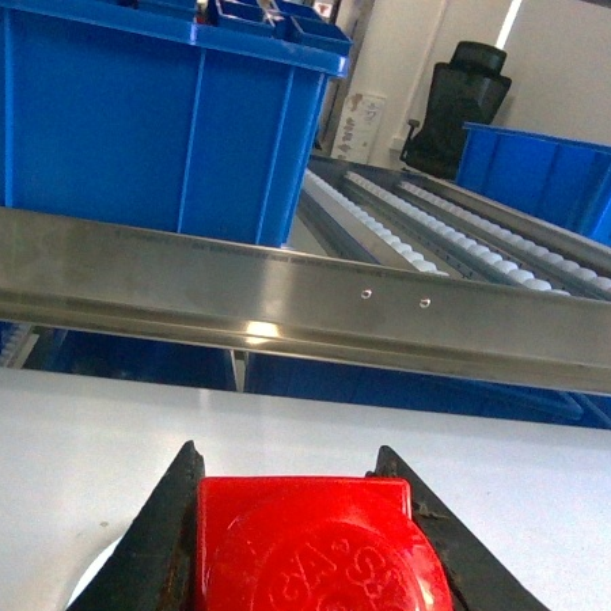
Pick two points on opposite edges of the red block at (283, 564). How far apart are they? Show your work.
True size ≈ 3.1 cm
Opposite edges: (196, 564), (440, 564)
Size in the image = 440 - 196 = 244 px
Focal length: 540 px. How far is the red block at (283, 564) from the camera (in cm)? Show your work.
Depth = focal length · true size / size in the image = 540 · 3.1 / 244 = 6.9 cm
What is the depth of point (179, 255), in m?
0.442
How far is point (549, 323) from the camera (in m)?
0.511
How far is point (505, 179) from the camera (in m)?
1.113
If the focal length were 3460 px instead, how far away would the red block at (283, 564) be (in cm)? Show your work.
Depth = focal length · true size / size in the image = 3460 · 3.1 / 244 = 44.0 cm
